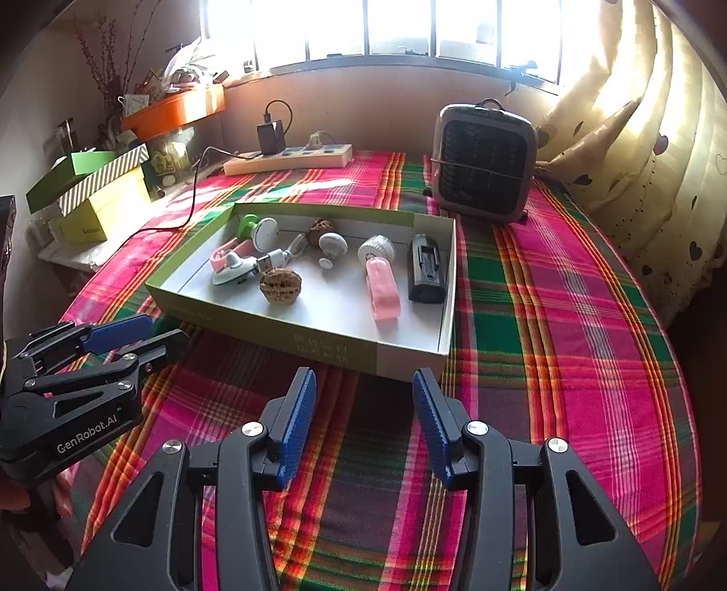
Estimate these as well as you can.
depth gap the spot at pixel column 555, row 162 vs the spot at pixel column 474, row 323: 7.2 inches
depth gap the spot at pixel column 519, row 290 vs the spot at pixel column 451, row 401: 5.1 inches
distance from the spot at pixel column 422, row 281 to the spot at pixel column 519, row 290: 3.9 inches
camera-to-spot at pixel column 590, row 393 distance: 5.7 inches
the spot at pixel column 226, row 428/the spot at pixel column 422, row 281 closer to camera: The spot at pixel column 226, row 428
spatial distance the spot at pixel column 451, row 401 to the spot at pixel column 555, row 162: 20.9 inches
